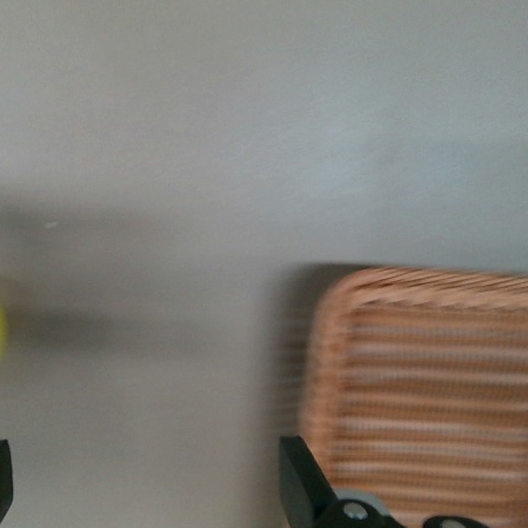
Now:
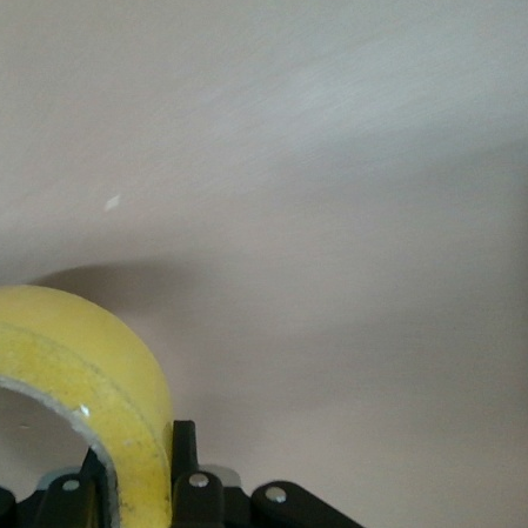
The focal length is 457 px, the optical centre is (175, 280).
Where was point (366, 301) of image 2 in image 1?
[165, 309]
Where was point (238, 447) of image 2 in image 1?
[80, 365]
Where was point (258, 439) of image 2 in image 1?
[92, 364]
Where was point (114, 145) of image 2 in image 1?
[58, 194]
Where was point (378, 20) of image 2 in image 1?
[201, 173]
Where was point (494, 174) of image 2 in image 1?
[244, 264]
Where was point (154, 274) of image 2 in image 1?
[61, 263]
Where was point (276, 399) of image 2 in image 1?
[107, 346]
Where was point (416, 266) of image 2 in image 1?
[195, 299]
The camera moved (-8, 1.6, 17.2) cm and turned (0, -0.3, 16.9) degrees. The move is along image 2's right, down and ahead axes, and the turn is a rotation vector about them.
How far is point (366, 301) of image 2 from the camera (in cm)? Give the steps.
Same point in image 1: (165, 309)
Lens distortion: small
Without the rotation = (165, 309) rotated by (0, 0.3, -16.9) degrees = (176, 310)
Parallax in x = 176 - 366 = -190 px
Pixels from centre = 176 - 175 = 1 px
Depth = (focal length * move right - pixels from centre * move ahead) / parallax = (457 * (-8) - 1 * 17.2) / (-190) = (-3656 - 17.2) / (-190) = -3673.2 / (-190) = 19.3 cm
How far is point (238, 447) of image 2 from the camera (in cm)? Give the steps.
Same point in image 1: (80, 365)
Lens distortion: small
Without the rotation = (80, 365) rotated by (0, 0.3, -16.9) degrees = (111, 388)
Parallax in x = 111 - 238 = -127 px
Pixels from centre = 111 - 175 = -64 px
Depth = (focal length * move right - pixels from centre * move ahead) / parallax = (457 * (-8) - (-64) * 17.2) / (-127) = (-3656 - (-1100.8)) / (-127) = -2555.2 / (-127) = 20.1 cm
